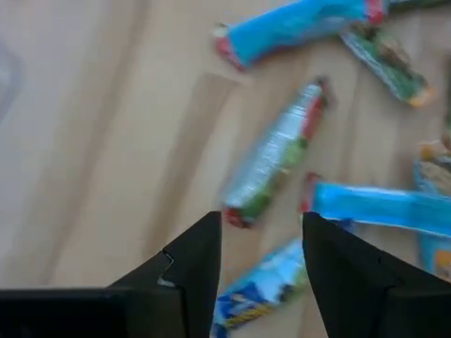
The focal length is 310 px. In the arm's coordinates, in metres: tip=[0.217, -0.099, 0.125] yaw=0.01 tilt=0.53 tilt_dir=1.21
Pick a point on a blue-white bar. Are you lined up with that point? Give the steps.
Blue-white bar: pixel (259, 281)
Where the gripper would land: (214, 220)
Error right in the picture: about 0.030 m
Error up in the picture: about -0.042 m
Picture right, in the arm's axes = (cos(yaw), sin(yaw)) = (cos(0.01), sin(0.01)) = (1.000, 0.010)
Picture up, in the arm's axes = (-sin(yaw), cos(yaw)) = (-0.010, 1.000)
Move = error right * picture right + error up * picture up = 0.030 * (1.000, 0.010) + (-0.042) * (-0.010, 1.000) = (0.030, -0.042) m
Target = tip + move = (0.217, -0.099) + (0.030, -0.042) = (0.247, -0.141) m
Length of the move = sqrt(0.030^2 + (-0.042)^2) = 0.052 m
Lined up (within 0.02 m)? 0.052 >= 0.02, so no
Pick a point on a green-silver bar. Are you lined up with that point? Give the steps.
Green-silver bar: pixel (273, 161)
Where the gripper would land: (214, 220)
Error right in the picture: about 0.038 m
Error up in the picture: about 0.042 m
Picture right, in the arm's axes = (cos(yaw), sin(yaw)) = (cos(0.01), sin(0.01)) = (1.000, 0.010)
Picture up, in the arm's axes = (-sin(yaw), cos(yaw)) = (-0.010, 1.000)
Move = error right * picture right + error up * picture up = 0.038 * (1.000, 0.010) + 0.042 * (-0.010, 1.000) = (0.038, 0.042) m
Target = tip + move = (0.217, -0.099) + (0.038, 0.042) = (0.255, -0.057) m
Length of the move = sqrt(0.038^2 + 0.042^2) = 0.057 m
Lined up (within 0.02 m)? 0.057 >= 0.02, so no
